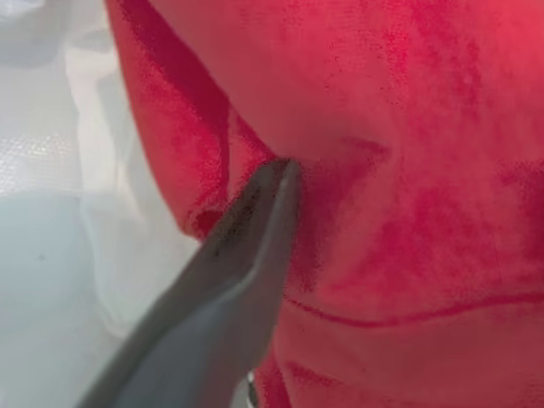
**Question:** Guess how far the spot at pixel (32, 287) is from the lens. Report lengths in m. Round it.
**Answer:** 0.20 metres

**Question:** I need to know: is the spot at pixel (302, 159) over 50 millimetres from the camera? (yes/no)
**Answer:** yes

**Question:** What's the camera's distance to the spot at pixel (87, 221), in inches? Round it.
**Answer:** 8 inches

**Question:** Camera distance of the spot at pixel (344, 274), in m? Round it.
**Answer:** 0.11 metres

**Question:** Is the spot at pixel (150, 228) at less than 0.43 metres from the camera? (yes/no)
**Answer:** yes

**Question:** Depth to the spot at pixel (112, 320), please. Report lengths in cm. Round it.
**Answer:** 21 centimetres

